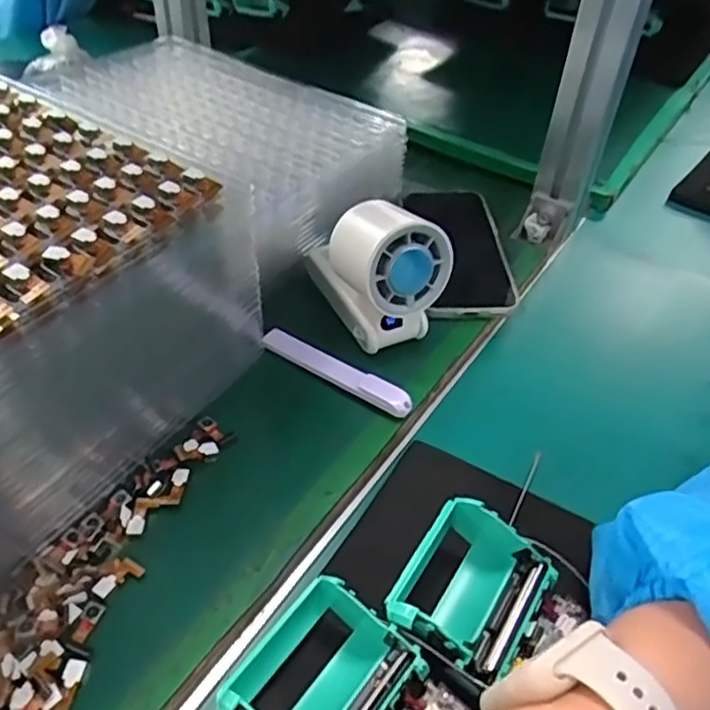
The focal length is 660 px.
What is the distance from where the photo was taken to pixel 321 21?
97.3 centimetres

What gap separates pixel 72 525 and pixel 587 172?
0.51m

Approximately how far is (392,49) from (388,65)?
0.03 meters

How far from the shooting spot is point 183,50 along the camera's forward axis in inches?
26.35

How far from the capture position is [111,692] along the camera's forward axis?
0.957ft

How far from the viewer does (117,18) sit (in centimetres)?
97.3

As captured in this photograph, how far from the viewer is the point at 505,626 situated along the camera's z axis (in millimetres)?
306

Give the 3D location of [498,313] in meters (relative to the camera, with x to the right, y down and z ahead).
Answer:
(0.103, -0.030, 0.478)

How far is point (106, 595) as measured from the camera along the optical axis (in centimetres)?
31.8

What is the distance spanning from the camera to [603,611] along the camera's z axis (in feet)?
0.97

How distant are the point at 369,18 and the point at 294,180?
0.54 metres

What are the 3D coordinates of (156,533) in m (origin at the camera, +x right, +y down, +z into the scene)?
(-0.103, 0.093, 0.346)

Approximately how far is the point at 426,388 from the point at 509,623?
0.16 m

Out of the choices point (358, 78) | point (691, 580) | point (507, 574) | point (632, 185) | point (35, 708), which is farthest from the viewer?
point (358, 78)

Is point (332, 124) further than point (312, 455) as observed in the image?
Yes

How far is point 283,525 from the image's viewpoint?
14.01 inches

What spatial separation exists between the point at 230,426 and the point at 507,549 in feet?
0.57

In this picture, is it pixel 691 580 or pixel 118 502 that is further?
pixel 118 502

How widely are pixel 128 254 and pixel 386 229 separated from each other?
0.548 feet

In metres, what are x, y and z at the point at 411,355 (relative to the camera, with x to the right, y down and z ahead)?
(0.038, 0.000, 0.448)

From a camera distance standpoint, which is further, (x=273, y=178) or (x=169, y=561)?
(x=273, y=178)

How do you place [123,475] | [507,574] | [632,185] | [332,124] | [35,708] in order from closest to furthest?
[35,708] → [507,574] → [123,475] → [332,124] → [632,185]

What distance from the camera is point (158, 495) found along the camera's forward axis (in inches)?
14.11
